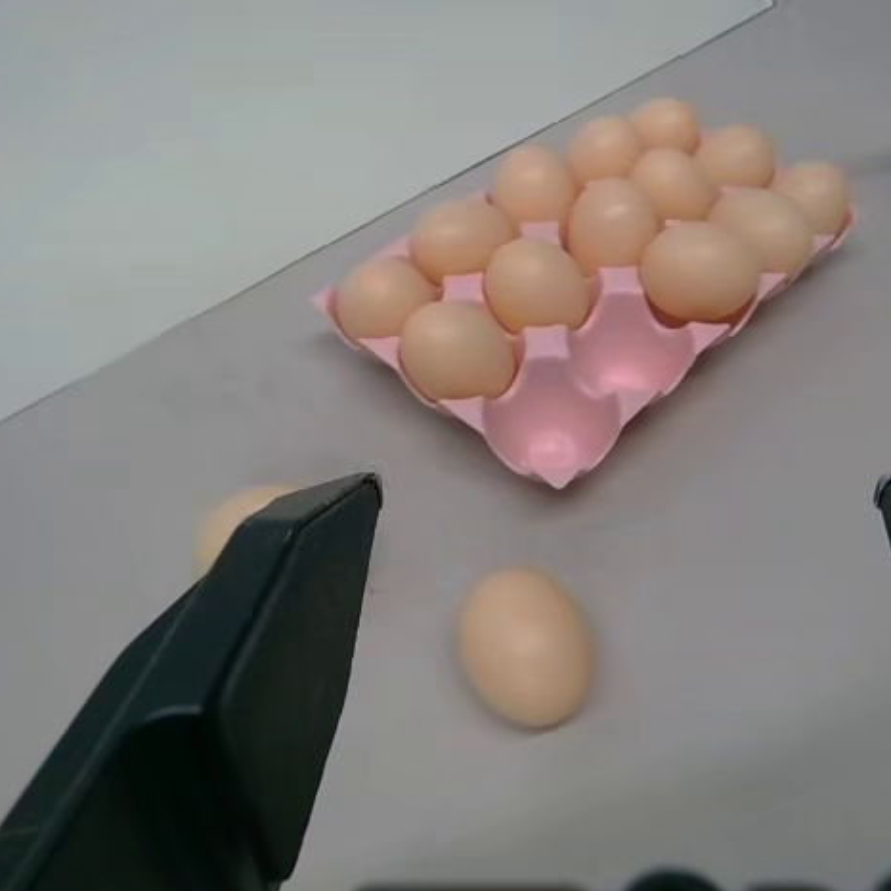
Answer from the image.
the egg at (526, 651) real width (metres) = 0.038
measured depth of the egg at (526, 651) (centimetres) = 20.1
